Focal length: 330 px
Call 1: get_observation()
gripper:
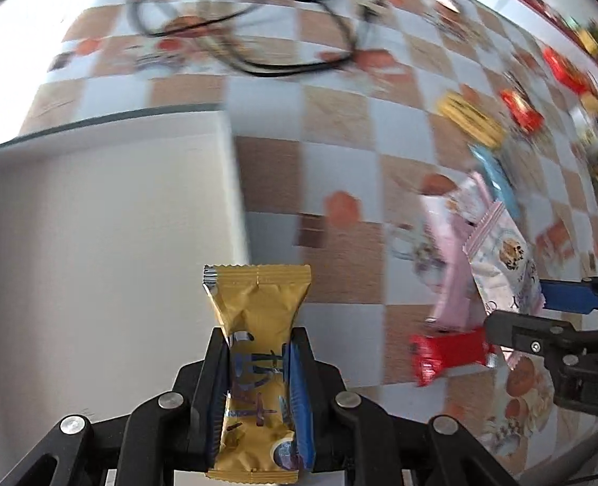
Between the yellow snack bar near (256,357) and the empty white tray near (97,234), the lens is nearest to the yellow snack bar.
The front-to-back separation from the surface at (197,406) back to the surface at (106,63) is 15.6 centimetres.
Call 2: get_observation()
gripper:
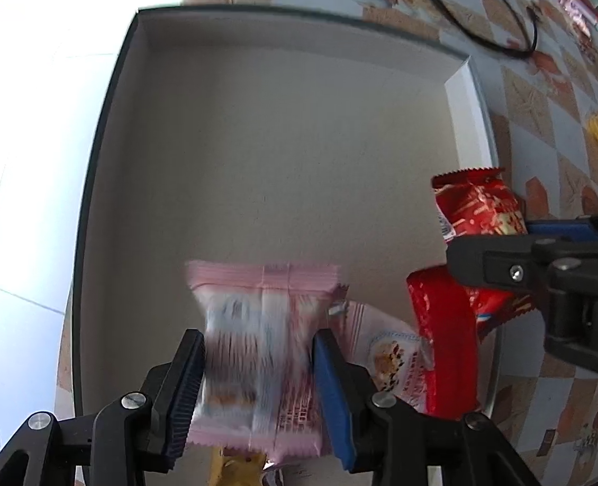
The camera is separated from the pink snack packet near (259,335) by 9.7 centimetres.
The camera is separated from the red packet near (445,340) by 12.1 centimetres.
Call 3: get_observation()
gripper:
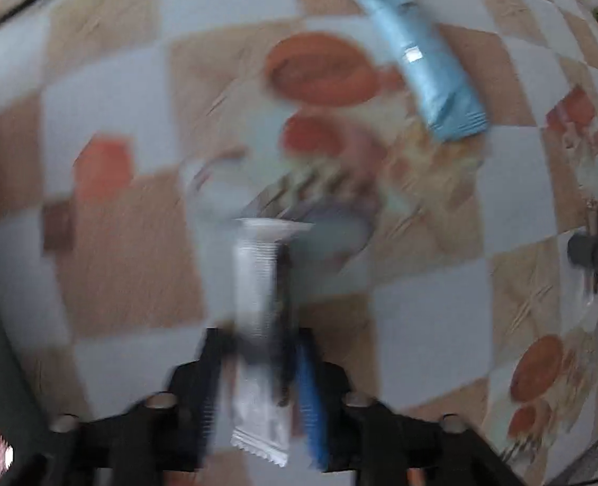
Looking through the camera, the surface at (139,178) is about 11.2 centimetres away.
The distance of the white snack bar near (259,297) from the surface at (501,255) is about 11.5 centimetres.
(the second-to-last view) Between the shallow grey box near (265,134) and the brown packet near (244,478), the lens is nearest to the brown packet.
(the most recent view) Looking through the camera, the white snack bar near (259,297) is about 11.6 centimetres away.
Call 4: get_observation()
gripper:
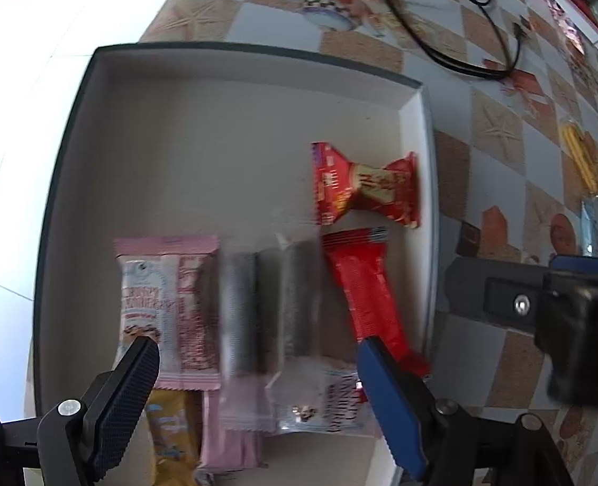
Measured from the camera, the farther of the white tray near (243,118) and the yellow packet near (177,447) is the white tray.
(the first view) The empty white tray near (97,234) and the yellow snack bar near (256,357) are 15.9 centimetres apart.
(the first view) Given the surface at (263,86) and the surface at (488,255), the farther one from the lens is the surface at (263,86).
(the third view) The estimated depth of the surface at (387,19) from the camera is 11.8 centimetres.
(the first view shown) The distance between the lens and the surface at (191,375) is 8.6 centimetres.
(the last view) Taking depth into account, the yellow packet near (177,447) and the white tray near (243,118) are 18.8 centimetres apart.
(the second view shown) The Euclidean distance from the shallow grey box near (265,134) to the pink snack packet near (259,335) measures 10.8 centimetres.
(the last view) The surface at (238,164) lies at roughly 17.8 centimetres from the camera.
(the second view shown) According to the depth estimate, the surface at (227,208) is 15.5 centimetres from the camera.
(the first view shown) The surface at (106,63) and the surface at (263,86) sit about 14.9 centimetres from each other.
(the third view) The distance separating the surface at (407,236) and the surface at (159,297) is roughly 10.0 centimetres.
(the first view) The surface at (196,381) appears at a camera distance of 8.2 centimetres.
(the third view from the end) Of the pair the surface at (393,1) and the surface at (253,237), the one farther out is the surface at (393,1).
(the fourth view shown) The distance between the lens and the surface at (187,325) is 14.3 centimetres.
